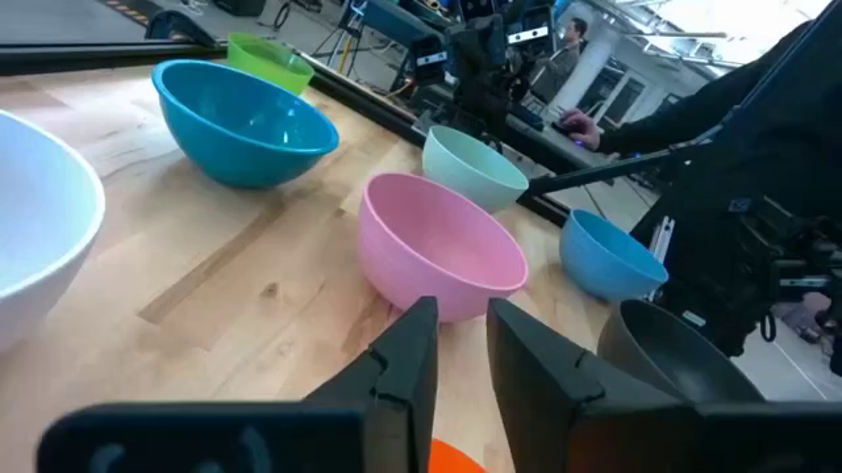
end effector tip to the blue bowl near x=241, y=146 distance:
25.2 cm.
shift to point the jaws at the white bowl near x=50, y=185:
Left: 17.5 cm, then up: 1.5 cm.
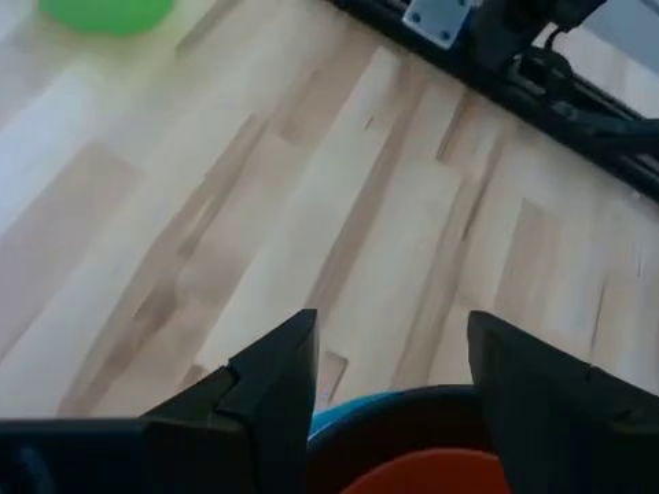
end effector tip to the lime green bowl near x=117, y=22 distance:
32.7 cm.
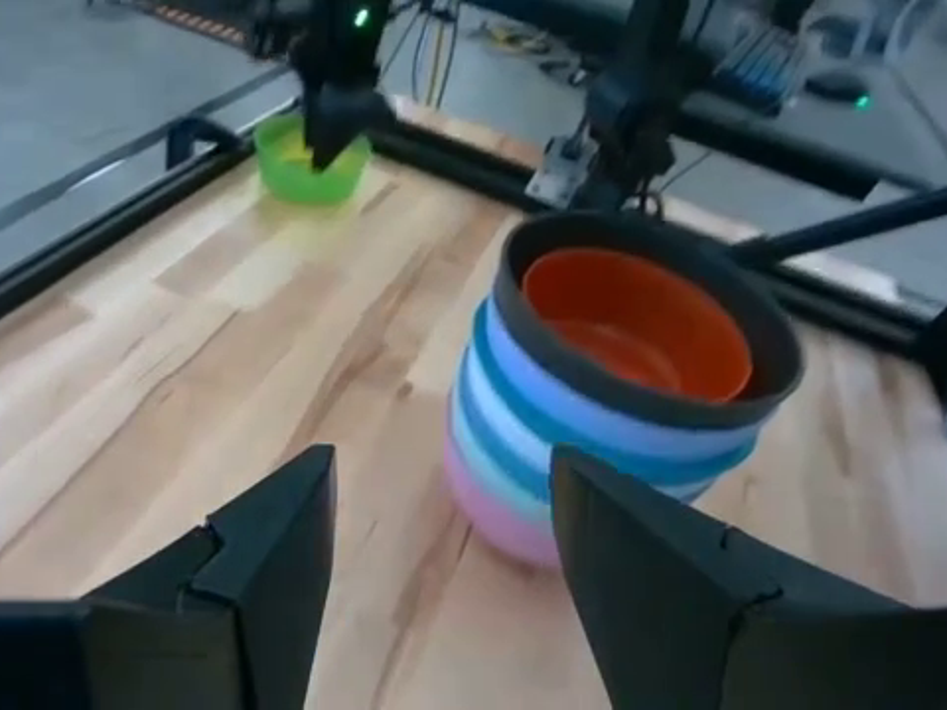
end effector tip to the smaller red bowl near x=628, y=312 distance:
29.7 cm.
